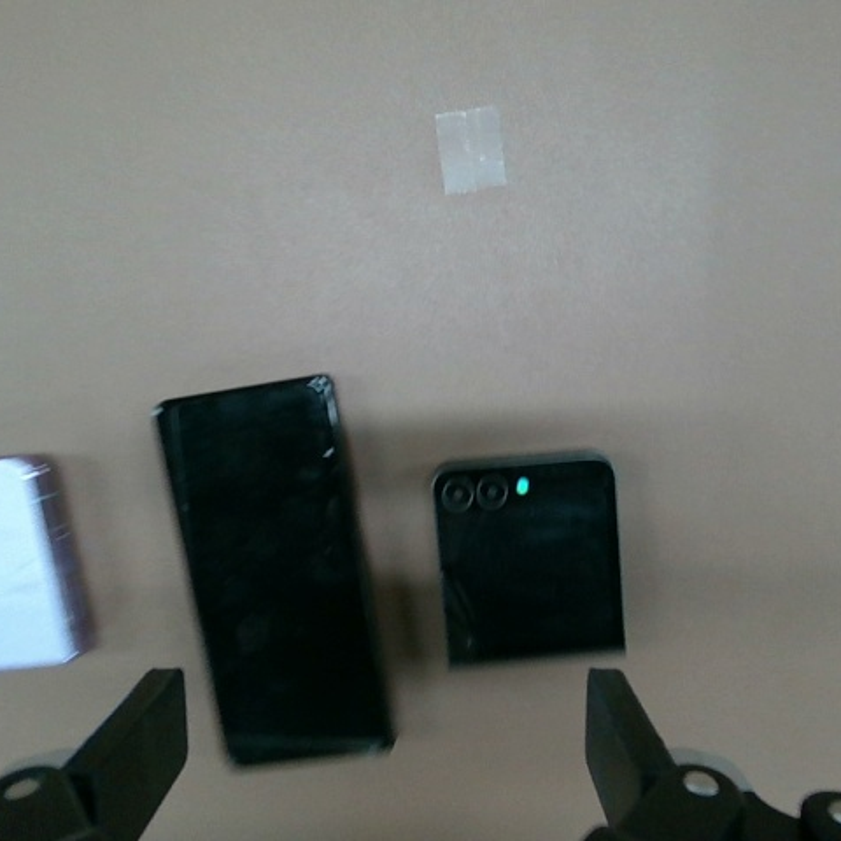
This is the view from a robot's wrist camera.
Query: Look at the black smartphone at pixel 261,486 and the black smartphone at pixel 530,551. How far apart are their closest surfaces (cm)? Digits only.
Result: 2.7
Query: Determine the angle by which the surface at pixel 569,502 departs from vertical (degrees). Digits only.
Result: 87
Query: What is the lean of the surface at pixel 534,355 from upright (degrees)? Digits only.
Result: 90
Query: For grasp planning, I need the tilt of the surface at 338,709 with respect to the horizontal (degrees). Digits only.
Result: 2
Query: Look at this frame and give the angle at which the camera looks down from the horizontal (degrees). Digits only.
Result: 82
